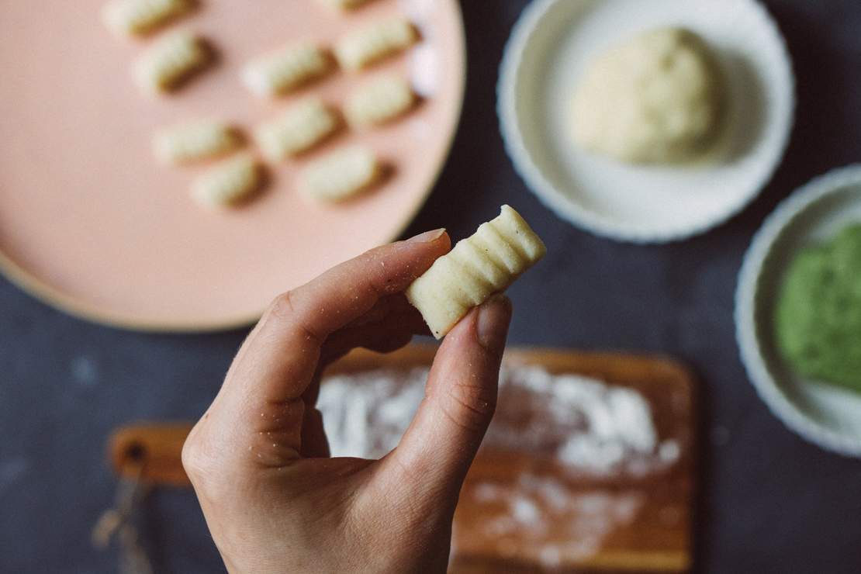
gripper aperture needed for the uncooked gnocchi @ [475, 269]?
1.5 cm.
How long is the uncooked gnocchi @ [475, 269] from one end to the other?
3.4 cm.
